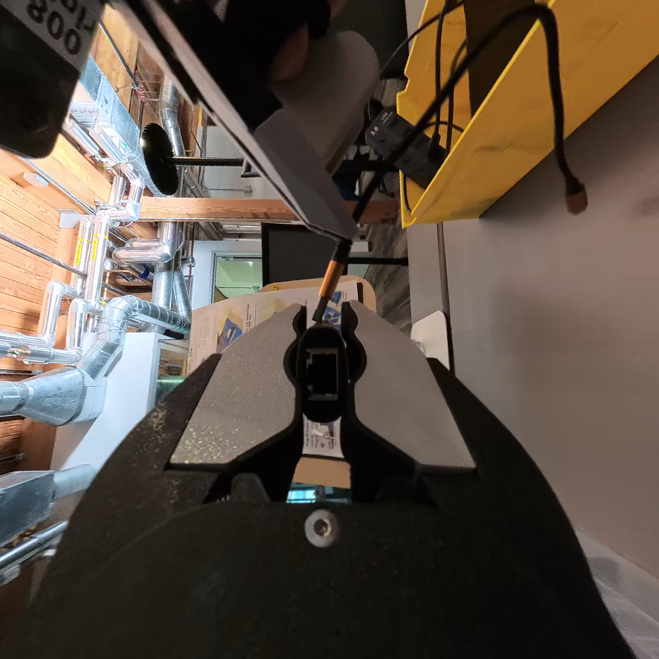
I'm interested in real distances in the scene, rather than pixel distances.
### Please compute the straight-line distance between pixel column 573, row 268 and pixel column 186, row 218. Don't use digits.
three thousand four hundred eighteen millimetres

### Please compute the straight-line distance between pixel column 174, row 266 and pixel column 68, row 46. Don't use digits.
four thousand two millimetres

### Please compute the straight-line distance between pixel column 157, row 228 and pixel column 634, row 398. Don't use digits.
four thousand three hundred fifty-two millimetres

